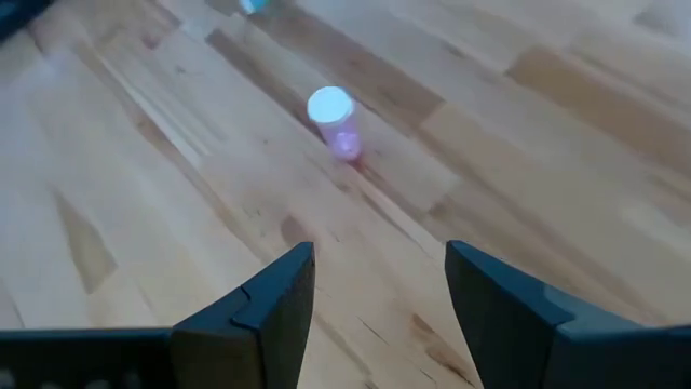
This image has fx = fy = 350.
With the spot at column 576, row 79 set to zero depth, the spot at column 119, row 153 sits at 0.06 m.
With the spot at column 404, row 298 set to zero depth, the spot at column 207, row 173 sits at 0.06 m.
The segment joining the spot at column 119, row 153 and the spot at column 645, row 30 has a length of 0.44 m.
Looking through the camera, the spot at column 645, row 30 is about 0.26 m away.
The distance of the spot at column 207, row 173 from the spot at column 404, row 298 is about 0.18 m.
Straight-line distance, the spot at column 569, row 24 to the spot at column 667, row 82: 0.08 m.
